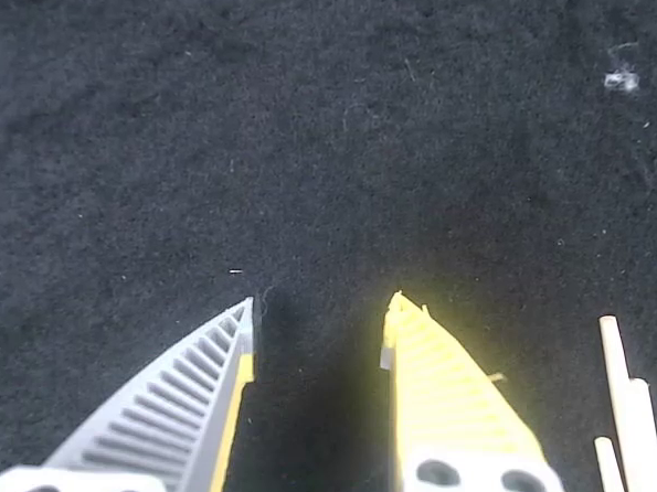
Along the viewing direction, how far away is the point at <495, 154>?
14.0 cm
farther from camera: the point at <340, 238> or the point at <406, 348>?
the point at <340, 238>
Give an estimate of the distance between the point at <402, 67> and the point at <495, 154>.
3.5 cm
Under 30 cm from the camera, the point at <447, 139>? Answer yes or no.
yes
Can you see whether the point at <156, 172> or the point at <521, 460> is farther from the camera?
the point at <156, 172>
